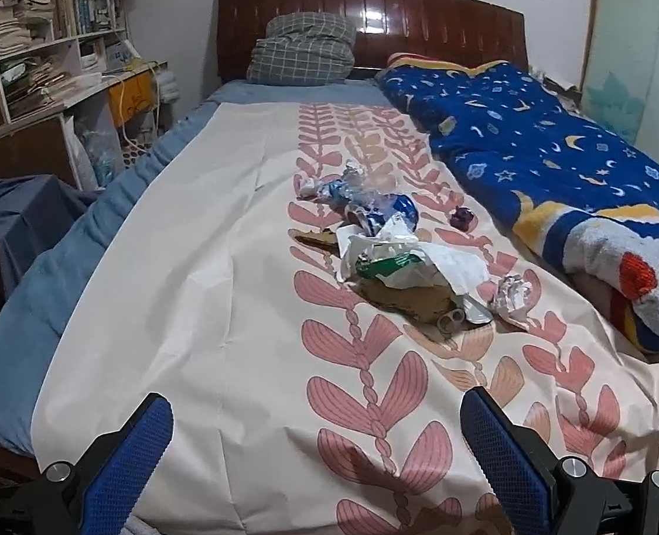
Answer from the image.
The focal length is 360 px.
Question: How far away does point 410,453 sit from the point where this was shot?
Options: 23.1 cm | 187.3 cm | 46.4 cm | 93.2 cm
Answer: 23.1 cm

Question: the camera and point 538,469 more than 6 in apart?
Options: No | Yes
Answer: No

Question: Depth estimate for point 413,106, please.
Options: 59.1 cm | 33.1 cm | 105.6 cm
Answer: 105.6 cm

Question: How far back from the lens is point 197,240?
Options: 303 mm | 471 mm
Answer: 471 mm

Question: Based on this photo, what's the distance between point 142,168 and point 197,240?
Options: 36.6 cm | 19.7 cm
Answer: 36.6 cm

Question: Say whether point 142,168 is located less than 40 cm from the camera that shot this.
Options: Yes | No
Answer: No

